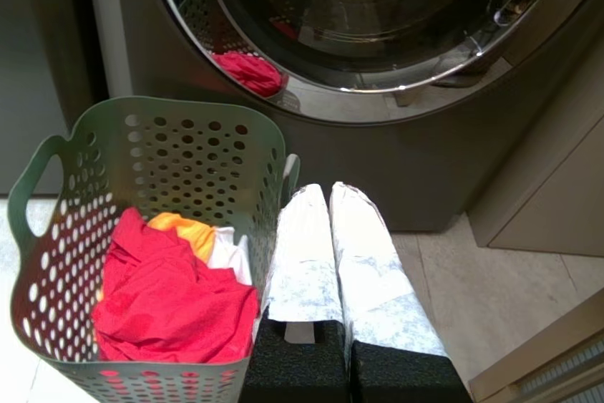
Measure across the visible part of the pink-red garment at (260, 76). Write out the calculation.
Physical size ≈ 8.9 cm
Opposite edges: (224, 53), (280, 90)
Size in pixels = √((280 − 224)² + (90 − 53)²) = 67 px
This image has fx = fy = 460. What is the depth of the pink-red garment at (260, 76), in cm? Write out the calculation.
Distance = focal length × physical size ÷ size in pixels = 460 × 8.9 ÷ 67 = 61.1 cm
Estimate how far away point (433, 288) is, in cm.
89.5
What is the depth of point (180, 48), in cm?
60.7
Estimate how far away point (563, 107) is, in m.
0.733
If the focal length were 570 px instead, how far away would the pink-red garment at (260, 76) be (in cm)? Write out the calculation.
Distance = focal length × physical size ÷ size in pixels = 570 × 8.9 ÷ 67 = 75.7 cm
